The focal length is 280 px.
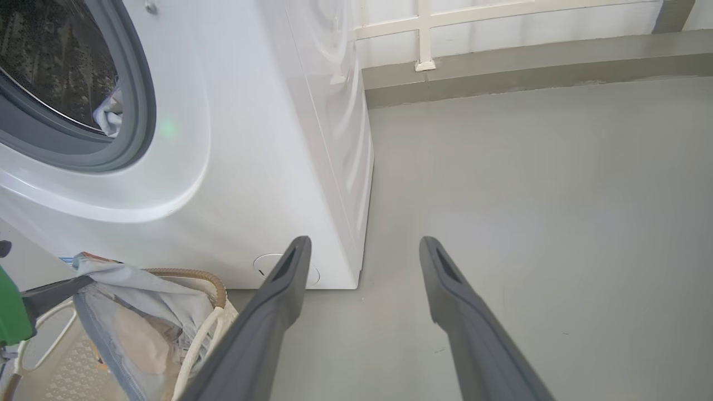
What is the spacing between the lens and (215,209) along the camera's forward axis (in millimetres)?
334

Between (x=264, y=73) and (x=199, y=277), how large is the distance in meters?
0.313

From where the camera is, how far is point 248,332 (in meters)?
0.066

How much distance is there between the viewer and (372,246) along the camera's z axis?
1.710ft

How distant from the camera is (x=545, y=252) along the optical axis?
0.443 meters

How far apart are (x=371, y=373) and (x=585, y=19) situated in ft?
3.934

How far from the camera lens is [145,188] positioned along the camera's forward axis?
1.143ft

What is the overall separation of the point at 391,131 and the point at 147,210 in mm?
625

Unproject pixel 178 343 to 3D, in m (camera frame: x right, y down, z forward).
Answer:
(-0.252, 0.205, 0.381)

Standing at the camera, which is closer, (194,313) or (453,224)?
(194,313)

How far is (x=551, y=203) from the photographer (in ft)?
1.672

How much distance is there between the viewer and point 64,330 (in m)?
0.376

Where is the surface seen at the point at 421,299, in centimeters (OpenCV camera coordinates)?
(10.4, 15.6, 42.8)

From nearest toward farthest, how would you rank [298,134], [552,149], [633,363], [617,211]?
[298,134], [633,363], [617,211], [552,149]

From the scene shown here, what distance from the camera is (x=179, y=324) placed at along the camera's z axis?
1.231 feet

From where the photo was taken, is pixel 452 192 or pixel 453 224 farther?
pixel 452 192

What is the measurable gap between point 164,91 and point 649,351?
0.620m

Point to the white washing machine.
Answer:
(251,140)
